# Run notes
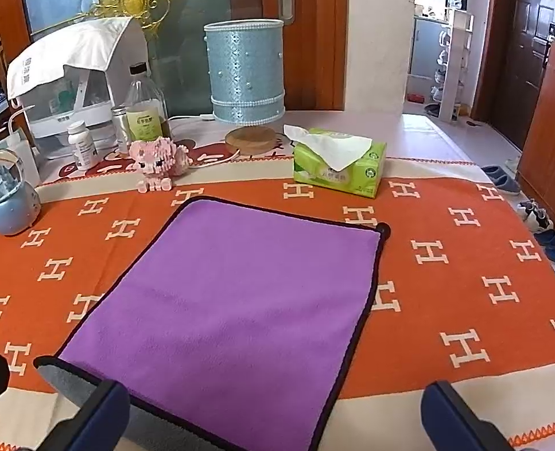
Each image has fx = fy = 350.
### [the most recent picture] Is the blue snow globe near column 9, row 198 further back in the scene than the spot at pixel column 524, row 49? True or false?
false

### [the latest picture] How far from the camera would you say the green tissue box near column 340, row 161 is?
about 50 cm

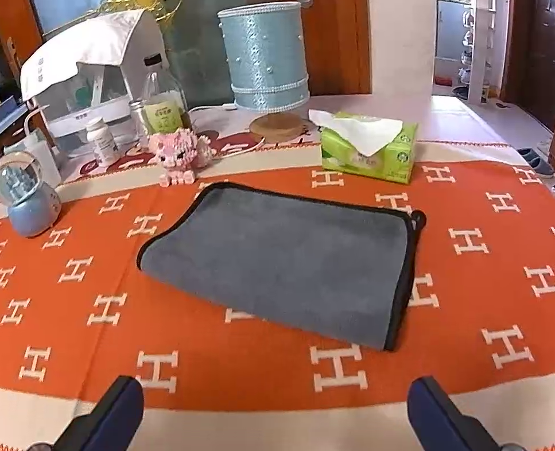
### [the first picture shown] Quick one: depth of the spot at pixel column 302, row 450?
about 25 cm

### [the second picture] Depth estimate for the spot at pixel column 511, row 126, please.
about 226 cm

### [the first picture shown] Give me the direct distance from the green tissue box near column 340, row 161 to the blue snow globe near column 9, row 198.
about 55 cm

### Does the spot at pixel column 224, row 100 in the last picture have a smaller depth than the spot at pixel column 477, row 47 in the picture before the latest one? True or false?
true

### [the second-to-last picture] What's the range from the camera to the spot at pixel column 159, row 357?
about 32 cm

